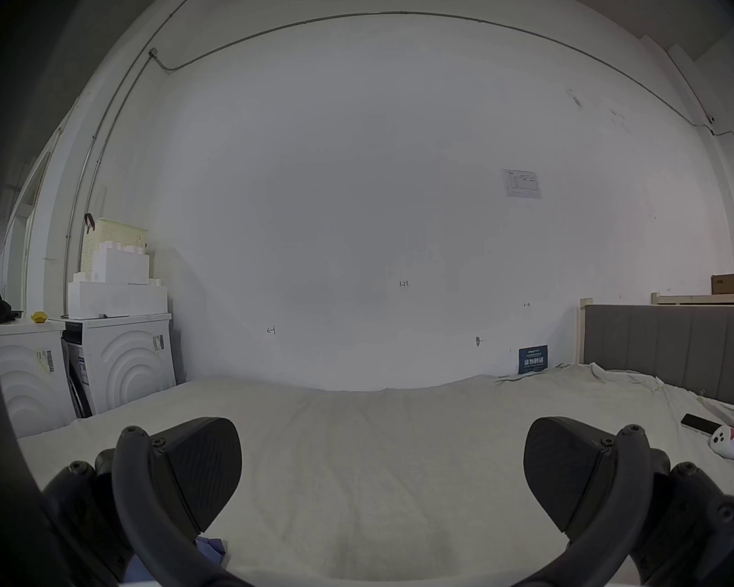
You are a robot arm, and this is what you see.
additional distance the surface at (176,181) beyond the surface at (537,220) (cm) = 17
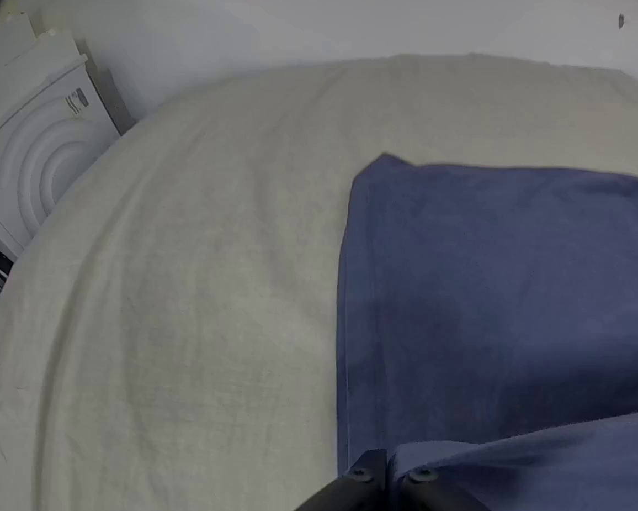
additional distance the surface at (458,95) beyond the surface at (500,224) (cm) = 19
